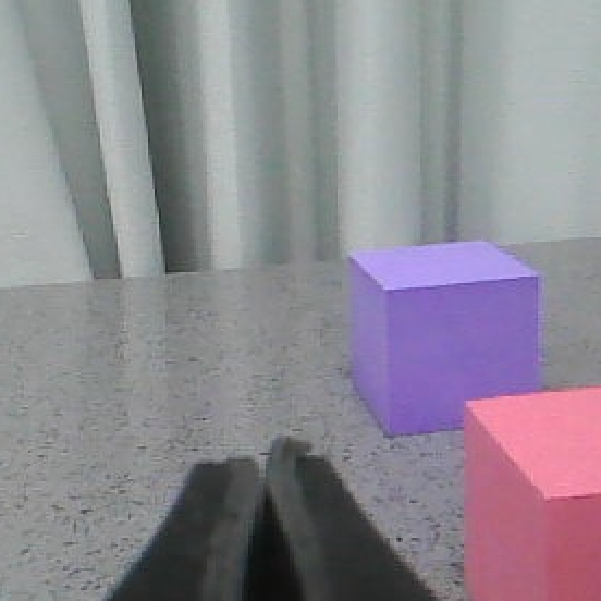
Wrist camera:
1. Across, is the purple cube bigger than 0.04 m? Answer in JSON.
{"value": true}
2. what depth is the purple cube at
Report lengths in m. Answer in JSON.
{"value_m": 0.401}
